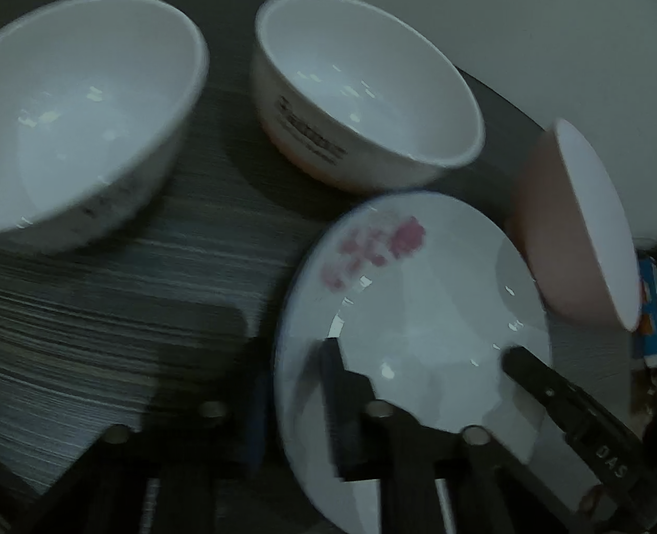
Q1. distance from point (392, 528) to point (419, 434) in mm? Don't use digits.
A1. twenty-nine millimetres

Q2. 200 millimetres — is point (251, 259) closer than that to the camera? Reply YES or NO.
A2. YES

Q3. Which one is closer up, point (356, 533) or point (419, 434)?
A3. point (419, 434)

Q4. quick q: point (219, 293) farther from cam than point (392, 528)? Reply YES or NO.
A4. YES

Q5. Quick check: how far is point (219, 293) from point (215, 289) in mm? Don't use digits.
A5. two millimetres

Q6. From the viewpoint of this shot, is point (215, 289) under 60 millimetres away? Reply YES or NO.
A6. NO

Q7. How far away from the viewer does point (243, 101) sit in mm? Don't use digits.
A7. one hundred fifty-seven millimetres

